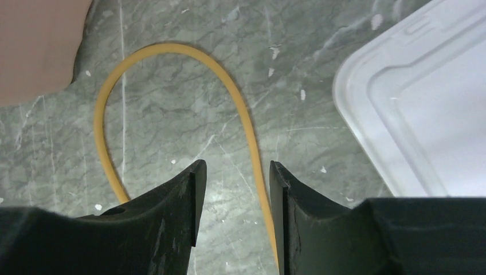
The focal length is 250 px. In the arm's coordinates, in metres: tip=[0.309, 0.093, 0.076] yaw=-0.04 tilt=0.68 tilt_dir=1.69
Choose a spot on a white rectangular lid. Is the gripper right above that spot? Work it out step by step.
White rectangular lid: pixel (409, 91)
Going straight down, the gripper lands at: (250, 142)
Error right in the picture ≈ 0.116 m
Error up in the picture ≈ 0.045 m
Picture right, in the arm's axes = (cos(yaw), sin(yaw)) = (cos(-0.04), sin(-0.04)) = (0.999, -0.040)
Picture up, in the arm's axes = (-sin(yaw), cos(yaw)) = (0.040, 0.999)
Move = error right × picture right + error up × picture up = 0.116 × (0.999, -0.040) + 0.045 × (0.040, 0.999) = (0.118, 0.040) m
Target = tip + move = (0.309, 0.093) + (0.118, 0.040) = (0.427, 0.133) m
Distance to move = √(0.118² + 0.040²) = 0.125 m
Lined up (within 0.02 m)? 0.125 ≥ 0.02, so no
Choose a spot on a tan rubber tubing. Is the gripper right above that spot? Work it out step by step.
Tan rubber tubing: pixel (167, 48)
Going straight down, the gripper lands at: (250, 142)
Error right in the picture ≈ -0.069 m
Error up in the picture ≈ 0.078 m
Picture right, in the arm's axes = (cos(yaw), sin(yaw)) = (cos(-0.04), sin(-0.04)) = (0.999, -0.040)
Picture up, in the arm's axes = (-sin(yaw), cos(yaw)) = (0.040, 0.999)
Move = error right × picture right + error up × picture up = -0.069 × (0.999, -0.040) + 0.078 × (0.040, 0.999) = (-0.066, 0.081) m
Target = tip + move = (0.309, 0.093) + (-0.066, 0.081) = (0.243, 0.174) m
Distance to move = √((-0.066)² + 0.081²) = 0.104 m
Lined up (within 0.02 m)? 0.104 ≥ 0.02, so no
